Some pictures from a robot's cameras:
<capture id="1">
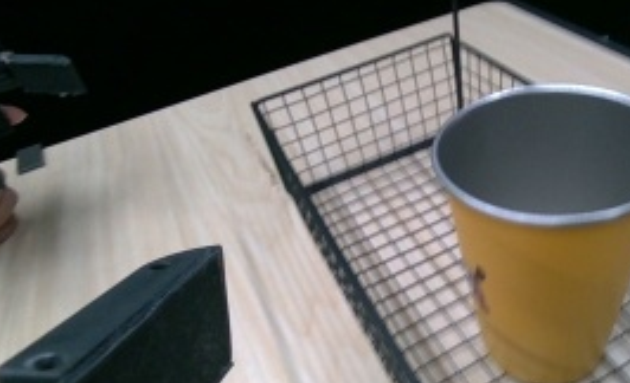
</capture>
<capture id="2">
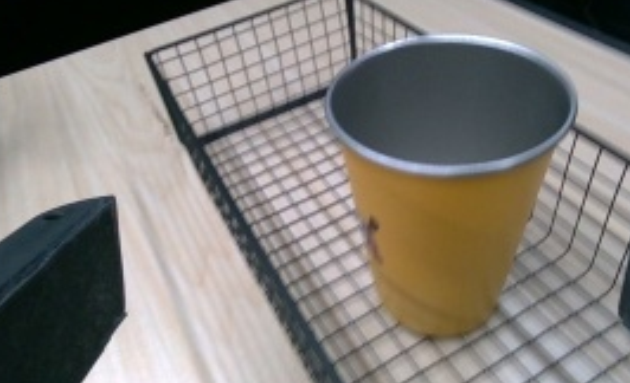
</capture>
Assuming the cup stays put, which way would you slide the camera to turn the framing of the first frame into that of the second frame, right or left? right
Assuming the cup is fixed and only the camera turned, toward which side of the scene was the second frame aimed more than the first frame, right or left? right
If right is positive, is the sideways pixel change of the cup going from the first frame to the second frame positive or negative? negative
